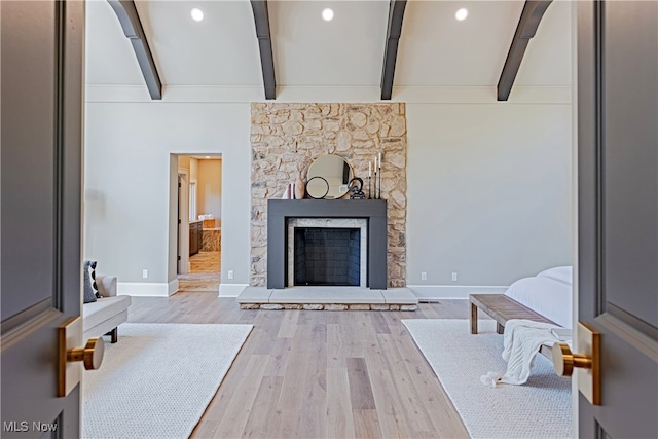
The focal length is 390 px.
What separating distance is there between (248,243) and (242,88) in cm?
230

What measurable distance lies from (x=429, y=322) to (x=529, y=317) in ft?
4.66

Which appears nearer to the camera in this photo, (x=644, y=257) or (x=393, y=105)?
(x=644, y=257)

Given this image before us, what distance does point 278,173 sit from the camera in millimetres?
5875

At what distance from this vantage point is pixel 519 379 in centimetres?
293

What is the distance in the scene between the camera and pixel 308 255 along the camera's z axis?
604 cm

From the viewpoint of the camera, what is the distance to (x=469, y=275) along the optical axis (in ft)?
19.2

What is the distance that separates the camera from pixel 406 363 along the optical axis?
3379mm

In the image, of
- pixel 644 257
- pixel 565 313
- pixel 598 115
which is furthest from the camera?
pixel 565 313

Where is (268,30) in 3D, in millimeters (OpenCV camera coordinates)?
(-751, -2362, 4910)

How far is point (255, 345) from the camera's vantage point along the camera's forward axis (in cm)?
382

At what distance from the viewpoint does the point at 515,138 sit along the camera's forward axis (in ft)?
19.1

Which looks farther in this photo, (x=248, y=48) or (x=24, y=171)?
(x=248, y=48)

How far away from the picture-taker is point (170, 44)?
5.32 metres

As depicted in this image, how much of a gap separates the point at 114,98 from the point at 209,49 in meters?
1.73

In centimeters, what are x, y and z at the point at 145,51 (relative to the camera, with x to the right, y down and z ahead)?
(-245, -224, 525)

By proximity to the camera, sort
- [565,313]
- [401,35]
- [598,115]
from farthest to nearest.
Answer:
[401,35], [565,313], [598,115]

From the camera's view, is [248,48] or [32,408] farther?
[248,48]

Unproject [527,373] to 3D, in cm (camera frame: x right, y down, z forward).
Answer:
(145, 113, 287)

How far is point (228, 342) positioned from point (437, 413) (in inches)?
84.1

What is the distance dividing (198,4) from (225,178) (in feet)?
7.49

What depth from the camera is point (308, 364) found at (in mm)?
3342

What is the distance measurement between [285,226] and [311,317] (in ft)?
4.75
